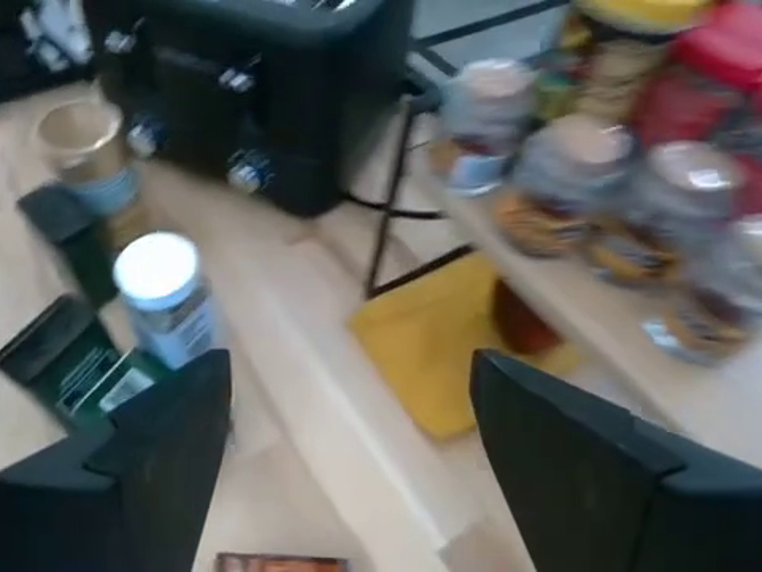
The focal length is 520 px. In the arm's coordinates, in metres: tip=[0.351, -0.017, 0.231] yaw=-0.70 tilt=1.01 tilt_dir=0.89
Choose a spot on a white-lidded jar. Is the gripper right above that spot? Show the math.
White-lidded jar: pixel (157, 267)
Going straight down, the gripper lands at: (334, 563)
Error right in the picture ≈ -0.099 m
Error up in the picture ≈ 0.131 m
Picture right, in the arm's axes = (cos(yaw), sin(yaw)) = (cos(-0.70), sin(-0.70)) = (0.765, -0.644)
Picture up, in the arm's axes = (-sin(yaw), cos(yaw)) = (0.644, 0.765)
Move = error right × picture right + error up × picture up = -0.099 × (0.765, -0.644) + 0.131 × (0.644, 0.765) = (0.009, 0.164) m
New position = tip + move = (0.351, -0.017) + (0.009, 0.164) = (0.360, 0.147) m
Length of the move = √(0.009² + 0.164²) = 0.164 m
Lined up (within 0.02 m)? 0.164 ≥ 0.02, so no
